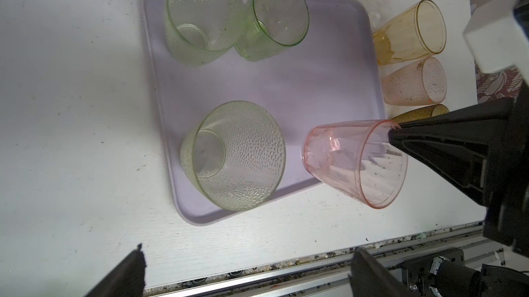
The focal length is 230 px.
Input: Looking across the image horizontally, which side of the gripper fingers is the lavender tray at pixel 275,94 on?
Output: right
Input: Straight-line distance from the fingertips of the gripper to the tray stand amber at pixel 411,31: at most 100 cm? Yes or no?
Output: yes
Input: In the photo, compared with the tray stand amber at pixel 411,31, is the lavender tray at pixel 275,94 down or up?
Output: down
Input: Moving forward 40 cm, would the gripper's fingertips stop short of the lavender tray at pixel 275,94? Yes or no?
Output: no
